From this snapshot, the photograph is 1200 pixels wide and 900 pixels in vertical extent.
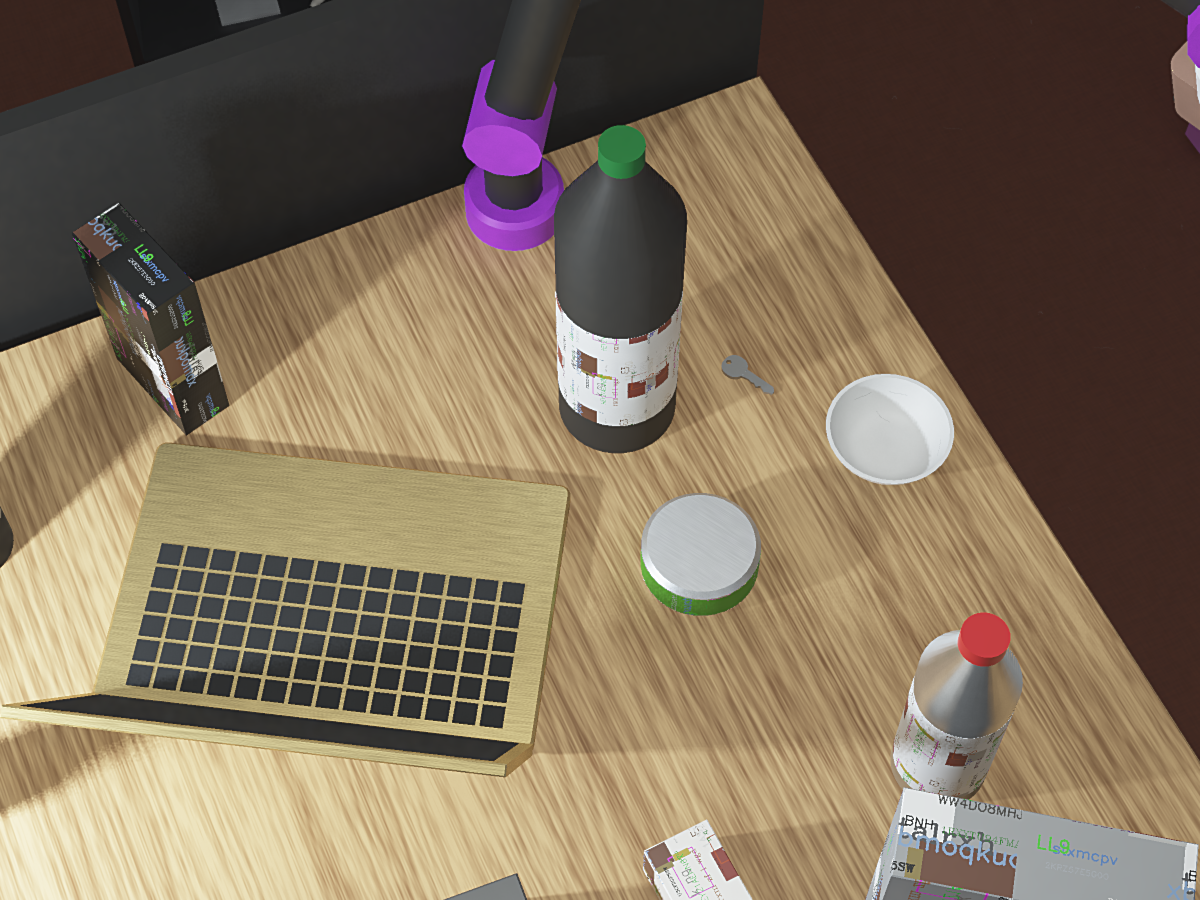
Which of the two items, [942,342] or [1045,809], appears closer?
[1045,809]

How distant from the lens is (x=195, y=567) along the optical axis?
152.4 cm

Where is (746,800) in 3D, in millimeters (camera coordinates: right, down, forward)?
(99, 238, 1450)

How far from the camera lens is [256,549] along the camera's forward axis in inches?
60.32

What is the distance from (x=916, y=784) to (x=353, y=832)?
37.9 centimetres

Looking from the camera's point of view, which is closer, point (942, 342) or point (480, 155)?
point (480, 155)

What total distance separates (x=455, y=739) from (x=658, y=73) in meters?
0.615

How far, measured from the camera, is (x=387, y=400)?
1609 mm

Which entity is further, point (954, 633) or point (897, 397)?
point (897, 397)

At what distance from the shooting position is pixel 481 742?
55.65 inches

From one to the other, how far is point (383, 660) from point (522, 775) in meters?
0.127

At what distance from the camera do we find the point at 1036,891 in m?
1.199

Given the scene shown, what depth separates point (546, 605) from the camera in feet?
4.955

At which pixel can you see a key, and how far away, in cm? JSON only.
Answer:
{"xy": [743, 372], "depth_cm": 161.8}

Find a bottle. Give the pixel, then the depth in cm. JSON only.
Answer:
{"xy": [619, 297], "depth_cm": 140.9}

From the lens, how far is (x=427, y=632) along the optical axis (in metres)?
1.498

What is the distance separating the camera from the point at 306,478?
156.1 centimetres

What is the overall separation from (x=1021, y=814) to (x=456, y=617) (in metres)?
0.452

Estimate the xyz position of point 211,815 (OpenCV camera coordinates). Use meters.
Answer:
(-0.262, 0.247, 1.444)
